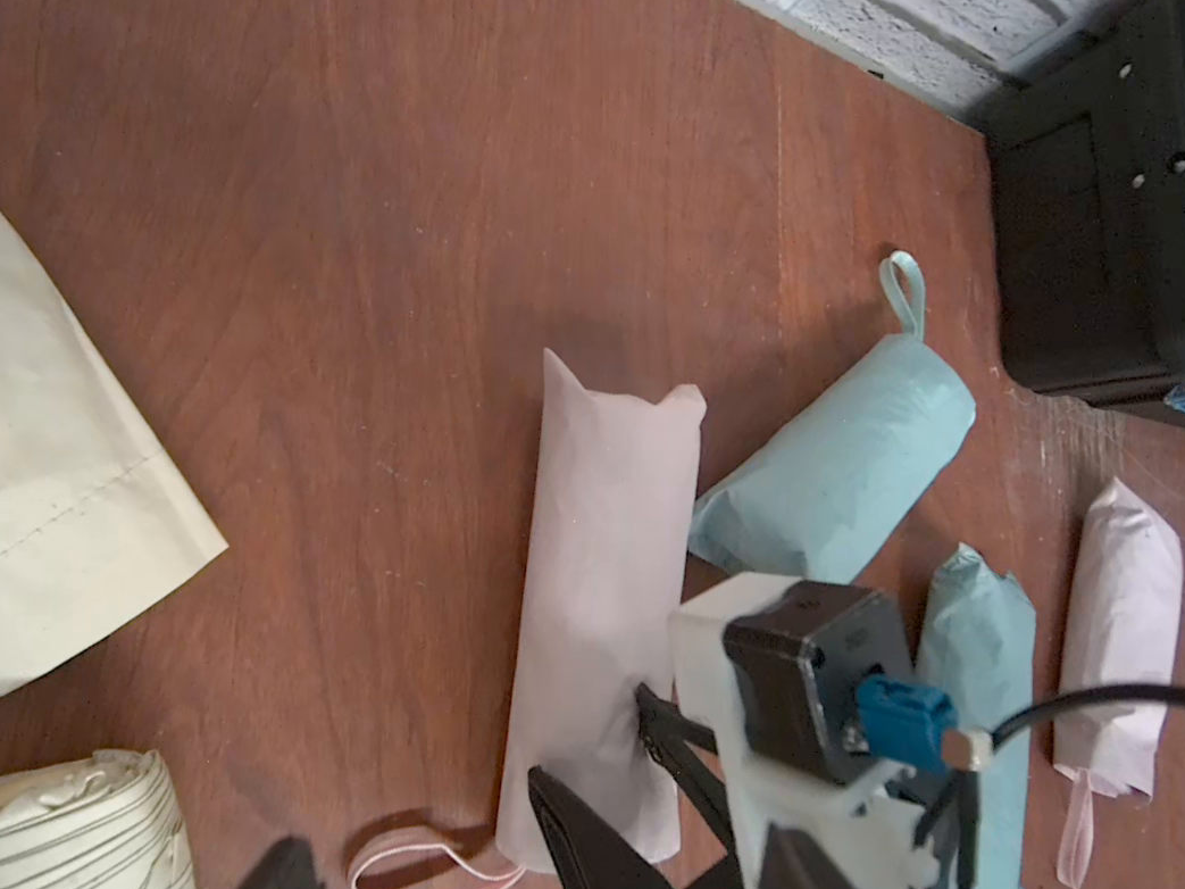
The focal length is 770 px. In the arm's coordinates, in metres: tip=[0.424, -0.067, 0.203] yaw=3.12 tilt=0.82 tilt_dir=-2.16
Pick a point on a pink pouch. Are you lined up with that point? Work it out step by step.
Pink pouch: at (619, 449)
Going straight down, the gripper lands at: (269, 689)
Gap right in the image ≈ 0.109 m
Gap up in the image ≈ 0.077 m
Image right, in the arm's axes = (cos(yaw), sin(yaw)) = (cos(3.12), sin(3.12)) = (-1.000, 0.022)
Image up, in the arm's axes = (-sin(yaw), cos(yaw)) = (-0.022, -1.000)
Move = gap right × image right + gap up × image up = 0.109 × (-1.000, 0.022) + 0.077 × (-0.022, -1.000) = (-0.111, -0.075) m
Goal = tip + move = (0.424, -0.067) + (-0.111, -0.075) = (0.313, -0.142) m
Distance to move = √((-0.111)² + (-0.075)²) = 0.134 m
Lined up (within 0.02 m)? 0.134 ≥ 0.02, so no
